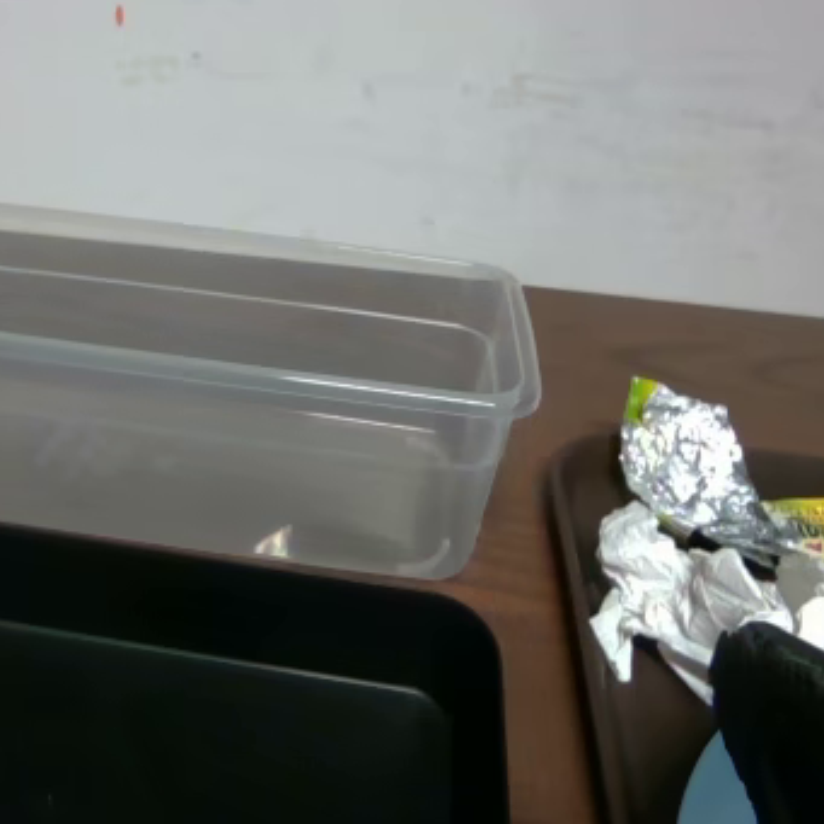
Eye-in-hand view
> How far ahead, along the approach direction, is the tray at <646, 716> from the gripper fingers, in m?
Around 0.133m forward.
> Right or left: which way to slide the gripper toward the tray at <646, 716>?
Pretty sure it's right.
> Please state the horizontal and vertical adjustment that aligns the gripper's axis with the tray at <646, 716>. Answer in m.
It's 0.111m right and 0.160m down in the gripper's frame.
